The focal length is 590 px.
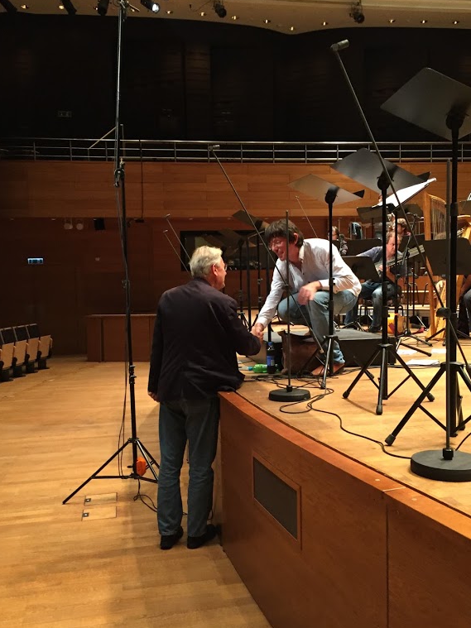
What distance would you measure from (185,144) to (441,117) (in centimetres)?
1102

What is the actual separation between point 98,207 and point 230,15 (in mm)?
5100

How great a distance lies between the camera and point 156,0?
1137 cm

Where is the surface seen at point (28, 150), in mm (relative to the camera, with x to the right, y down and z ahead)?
(-3959, -3133, 11461)

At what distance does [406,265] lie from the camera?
19.5ft

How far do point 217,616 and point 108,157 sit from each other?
9.86m

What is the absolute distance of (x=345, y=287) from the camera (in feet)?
11.4

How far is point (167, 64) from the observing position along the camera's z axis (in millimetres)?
12578

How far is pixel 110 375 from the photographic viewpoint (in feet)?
28.3

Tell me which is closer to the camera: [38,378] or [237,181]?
[38,378]

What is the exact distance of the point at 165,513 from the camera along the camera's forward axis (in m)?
2.87

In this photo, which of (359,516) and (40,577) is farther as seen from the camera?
(40,577)

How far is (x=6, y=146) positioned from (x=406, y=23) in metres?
8.55

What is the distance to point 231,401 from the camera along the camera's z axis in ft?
8.76

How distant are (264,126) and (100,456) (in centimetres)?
1013

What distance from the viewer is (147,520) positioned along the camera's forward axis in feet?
10.5

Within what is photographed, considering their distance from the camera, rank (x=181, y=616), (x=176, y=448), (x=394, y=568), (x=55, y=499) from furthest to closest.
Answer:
(x=55, y=499), (x=176, y=448), (x=181, y=616), (x=394, y=568)

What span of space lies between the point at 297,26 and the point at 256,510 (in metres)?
12.6

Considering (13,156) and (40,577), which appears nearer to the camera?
(40,577)

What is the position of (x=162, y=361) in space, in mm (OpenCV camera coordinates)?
(-363, 236, 2935)

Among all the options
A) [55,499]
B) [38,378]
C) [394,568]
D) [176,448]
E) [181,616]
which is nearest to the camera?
[394,568]

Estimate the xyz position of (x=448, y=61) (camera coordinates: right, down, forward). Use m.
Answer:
(4.69, -5.56, 13.08)

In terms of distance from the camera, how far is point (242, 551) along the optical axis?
8.20 ft
